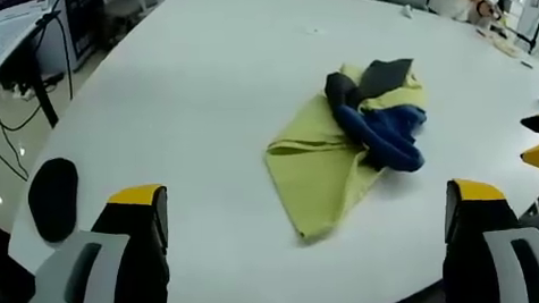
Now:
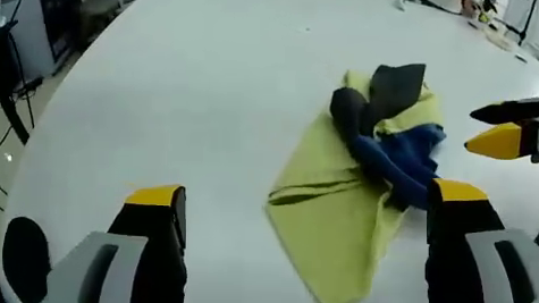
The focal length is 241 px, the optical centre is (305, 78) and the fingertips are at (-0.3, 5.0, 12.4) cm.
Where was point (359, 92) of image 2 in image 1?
[350, 79]
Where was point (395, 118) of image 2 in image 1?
[377, 98]
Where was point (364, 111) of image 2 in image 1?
[352, 92]
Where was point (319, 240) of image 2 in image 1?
[304, 182]
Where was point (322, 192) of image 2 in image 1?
[311, 149]
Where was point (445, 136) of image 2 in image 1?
[425, 119]
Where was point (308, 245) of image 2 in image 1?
[294, 185]
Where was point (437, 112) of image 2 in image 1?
[420, 100]
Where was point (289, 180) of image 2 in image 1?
[286, 137]
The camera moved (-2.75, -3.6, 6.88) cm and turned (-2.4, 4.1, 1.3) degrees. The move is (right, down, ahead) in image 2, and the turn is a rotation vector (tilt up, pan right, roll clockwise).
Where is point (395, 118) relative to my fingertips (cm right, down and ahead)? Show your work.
Match in image 1: (377, 98)
Lens distortion: too large to triangulate
Depth by eye: about 27.2 cm
Right of the camera: about 10.8 cm
Down from the camera: about 4.8 cm
From the fingertips = (right, down, depth) - fingertips = (10.8, 4.8, 27.2) - (-0.3, 5.0, 12.4) = (11.1, -0.2, 14.8) cm
Between the fingers? no
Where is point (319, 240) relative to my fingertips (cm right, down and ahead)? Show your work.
Match in image 1: (304, 182)
Lens distortion: too large to triangulate
Depth by eye: about 16.8 cm
Right of the camera: about 1.2 cm
Down from the camera: about 13.5 cm
From the fingertips = (right, down, depth) - fingertips = (1.2, 13.5, 16.8) - (-0.3, 5.0, 12.4) = (1.5, 8.5, 4.4) cm
Between the fingers? no
